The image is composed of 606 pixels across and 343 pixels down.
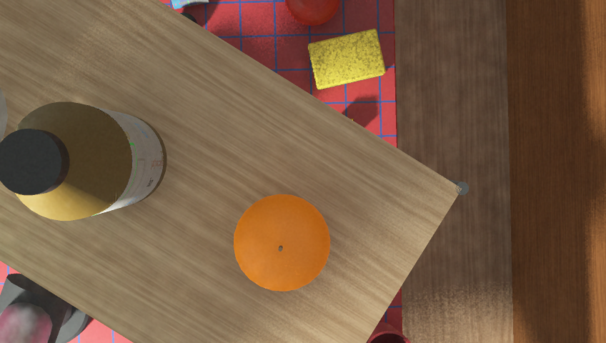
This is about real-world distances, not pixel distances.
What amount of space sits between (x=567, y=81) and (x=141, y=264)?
3.770 feet

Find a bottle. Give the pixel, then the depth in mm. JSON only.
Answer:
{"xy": [81, 160], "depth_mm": 391}

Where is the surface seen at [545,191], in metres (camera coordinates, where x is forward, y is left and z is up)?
(1.660, -0.495, -0.040)

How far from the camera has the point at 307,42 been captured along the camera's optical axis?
1152 mm

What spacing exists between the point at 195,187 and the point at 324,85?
0.590 metres

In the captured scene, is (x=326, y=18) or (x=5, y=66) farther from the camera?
(x=326, y=18)

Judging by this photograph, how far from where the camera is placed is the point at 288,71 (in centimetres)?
115.3

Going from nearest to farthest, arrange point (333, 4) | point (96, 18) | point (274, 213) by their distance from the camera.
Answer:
point (274, 213) < point (96, 18) < point (333, 4)

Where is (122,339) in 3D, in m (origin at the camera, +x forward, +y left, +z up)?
(1.161, 0.257, -0.240)

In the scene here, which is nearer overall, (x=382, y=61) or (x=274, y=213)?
(x=274, y=213)

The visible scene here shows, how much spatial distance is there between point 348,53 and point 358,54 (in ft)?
0.046

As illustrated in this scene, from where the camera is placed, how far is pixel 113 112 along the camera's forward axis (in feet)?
1.547

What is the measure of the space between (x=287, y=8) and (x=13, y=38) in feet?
1.972

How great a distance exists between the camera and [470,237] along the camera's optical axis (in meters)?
1.950

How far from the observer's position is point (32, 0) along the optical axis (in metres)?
0.549

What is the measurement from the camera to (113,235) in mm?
553

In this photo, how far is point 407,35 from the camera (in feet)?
6.365

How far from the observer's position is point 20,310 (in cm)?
96.2
